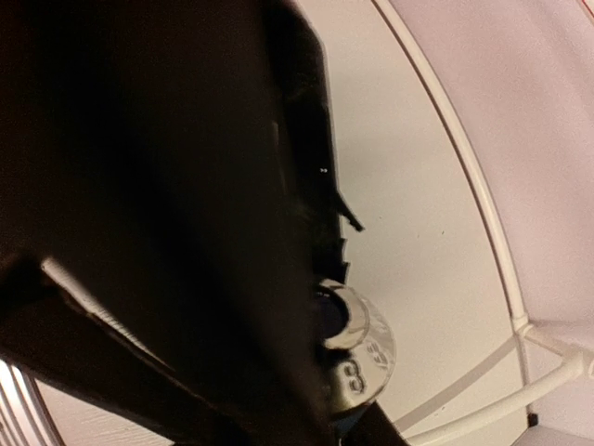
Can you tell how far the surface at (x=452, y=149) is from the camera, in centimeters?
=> 48.9 cm.
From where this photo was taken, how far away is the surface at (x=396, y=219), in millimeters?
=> 432 mm.
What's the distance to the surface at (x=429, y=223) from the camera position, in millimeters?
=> 446 mm.
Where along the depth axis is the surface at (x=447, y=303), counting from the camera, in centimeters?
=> 42.9 cm.
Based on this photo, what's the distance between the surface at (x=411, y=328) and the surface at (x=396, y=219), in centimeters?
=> 15.4 cm.
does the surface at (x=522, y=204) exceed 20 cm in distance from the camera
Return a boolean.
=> True
